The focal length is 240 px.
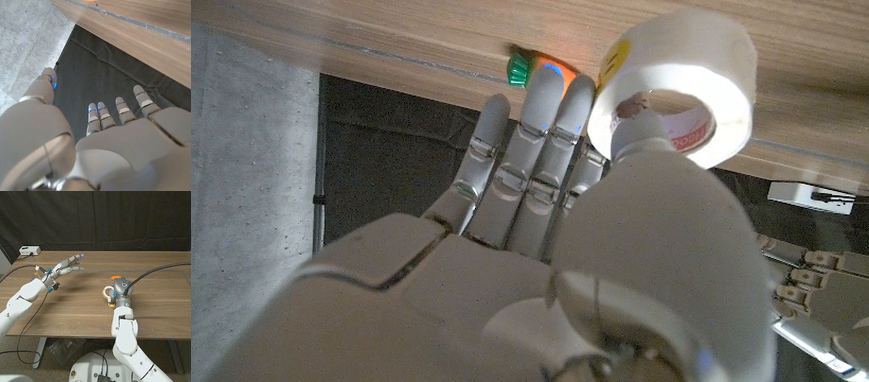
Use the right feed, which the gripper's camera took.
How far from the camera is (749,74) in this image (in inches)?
3.37

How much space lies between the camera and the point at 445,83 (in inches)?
17.84

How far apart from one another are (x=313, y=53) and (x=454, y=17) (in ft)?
1.38

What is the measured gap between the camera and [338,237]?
27.73 inches

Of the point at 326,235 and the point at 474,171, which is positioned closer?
the point at 474,171

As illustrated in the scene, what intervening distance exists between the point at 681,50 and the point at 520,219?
0.09m

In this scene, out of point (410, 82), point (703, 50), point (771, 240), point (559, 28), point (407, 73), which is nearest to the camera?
point (703, 50)

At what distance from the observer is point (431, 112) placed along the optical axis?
0.65m

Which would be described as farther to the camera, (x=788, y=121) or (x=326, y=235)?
(x=326, y=235)

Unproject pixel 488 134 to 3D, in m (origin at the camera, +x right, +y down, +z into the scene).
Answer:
(-0.024, -0.031, 0.121)

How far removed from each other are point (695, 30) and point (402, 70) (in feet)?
1.61

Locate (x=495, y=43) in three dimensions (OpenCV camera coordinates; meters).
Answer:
(-0.042, -0.159, 0.258)

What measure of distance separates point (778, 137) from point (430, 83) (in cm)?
59.6

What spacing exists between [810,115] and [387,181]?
2.743 feet

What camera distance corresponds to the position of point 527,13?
20.1 centimetres

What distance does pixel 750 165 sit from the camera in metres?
0.53

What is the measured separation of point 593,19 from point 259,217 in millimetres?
882

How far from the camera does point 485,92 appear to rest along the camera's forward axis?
0.44 m

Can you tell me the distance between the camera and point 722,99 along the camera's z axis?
0.09 meters

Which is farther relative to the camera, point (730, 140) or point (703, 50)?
point (730, 140)

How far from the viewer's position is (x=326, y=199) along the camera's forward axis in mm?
692

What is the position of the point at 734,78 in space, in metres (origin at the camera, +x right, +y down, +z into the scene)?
(0.070, -0.039, 0.082)

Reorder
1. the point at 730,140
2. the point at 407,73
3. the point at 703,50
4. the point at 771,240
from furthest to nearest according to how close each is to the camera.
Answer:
the point at 407,73 > the point at 771,240 > the point at 730,140 > the point at 703,50
